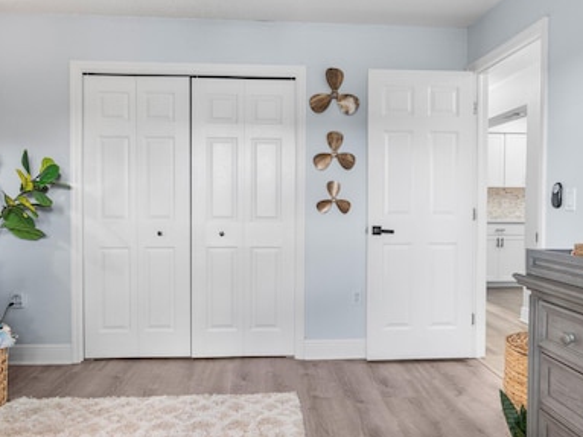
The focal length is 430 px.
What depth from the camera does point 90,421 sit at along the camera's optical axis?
230cm

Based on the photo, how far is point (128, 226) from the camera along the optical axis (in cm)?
319

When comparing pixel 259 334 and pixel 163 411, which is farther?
pixel 259 334

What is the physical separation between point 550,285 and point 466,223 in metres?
1.75

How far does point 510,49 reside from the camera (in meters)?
2.69

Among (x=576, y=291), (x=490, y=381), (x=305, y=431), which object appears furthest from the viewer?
(x=490, y=381)

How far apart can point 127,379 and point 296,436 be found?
1335mm

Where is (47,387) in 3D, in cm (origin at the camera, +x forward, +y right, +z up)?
(275, -157, -109)

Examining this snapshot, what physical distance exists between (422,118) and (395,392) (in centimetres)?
193

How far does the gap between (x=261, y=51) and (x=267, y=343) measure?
2224 millimetres

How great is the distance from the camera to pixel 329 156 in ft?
10.5

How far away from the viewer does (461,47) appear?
3.34 m

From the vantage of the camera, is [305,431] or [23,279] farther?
[23,279]

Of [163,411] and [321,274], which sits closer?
[163,411]

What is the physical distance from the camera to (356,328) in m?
3.28

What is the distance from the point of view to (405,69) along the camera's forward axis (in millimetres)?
3299

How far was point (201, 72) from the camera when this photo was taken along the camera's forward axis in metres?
3.15

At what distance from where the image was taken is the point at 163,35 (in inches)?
123

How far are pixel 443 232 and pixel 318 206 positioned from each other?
37.5 inches

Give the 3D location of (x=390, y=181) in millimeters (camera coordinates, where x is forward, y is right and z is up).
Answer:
(3183, 738, 277)

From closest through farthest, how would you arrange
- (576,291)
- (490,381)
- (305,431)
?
(576,291)
(305,431)
(490,381)

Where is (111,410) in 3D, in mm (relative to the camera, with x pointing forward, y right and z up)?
(2418, -1019, -1084)

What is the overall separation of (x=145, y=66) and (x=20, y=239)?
1571mm
